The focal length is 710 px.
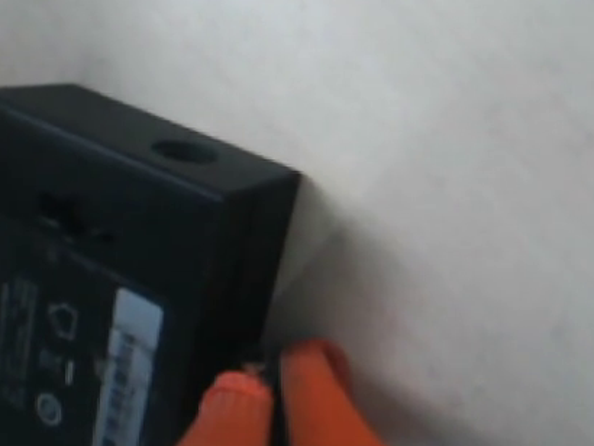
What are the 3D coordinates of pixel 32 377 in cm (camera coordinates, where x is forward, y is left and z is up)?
(12.1, 4.5, -2.6)

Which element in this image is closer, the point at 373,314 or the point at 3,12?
the point at 373,314

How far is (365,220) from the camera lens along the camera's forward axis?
0.367ft

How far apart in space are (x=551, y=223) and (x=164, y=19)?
0.071m

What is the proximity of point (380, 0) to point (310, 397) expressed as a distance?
0.187 feet

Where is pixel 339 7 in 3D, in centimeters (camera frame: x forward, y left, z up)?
(10.6, -0.6, 3.2)

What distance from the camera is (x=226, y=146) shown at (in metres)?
0.118

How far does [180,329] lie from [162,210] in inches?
0.69

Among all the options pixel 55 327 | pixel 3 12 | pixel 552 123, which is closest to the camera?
pixel 552 123

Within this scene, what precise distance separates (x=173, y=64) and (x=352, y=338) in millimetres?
56

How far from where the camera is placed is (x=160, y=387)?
10.8 cm

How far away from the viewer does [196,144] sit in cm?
11.5

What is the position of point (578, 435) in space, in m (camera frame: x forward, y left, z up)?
(0.104, -0.040, -0.030)

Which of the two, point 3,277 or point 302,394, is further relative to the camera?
point 3,277

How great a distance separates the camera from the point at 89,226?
0.108 metres

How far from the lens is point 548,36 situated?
0.094m

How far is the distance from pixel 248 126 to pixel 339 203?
20 mm

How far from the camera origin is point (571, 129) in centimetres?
9.5

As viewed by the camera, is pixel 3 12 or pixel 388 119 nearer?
pixel 388 119

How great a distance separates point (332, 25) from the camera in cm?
10.8

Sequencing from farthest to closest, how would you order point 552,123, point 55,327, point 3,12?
point 3,12, point 55,327, point 552,123

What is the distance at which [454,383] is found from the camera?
4.37 inches

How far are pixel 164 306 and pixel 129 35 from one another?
5.2 centimetres
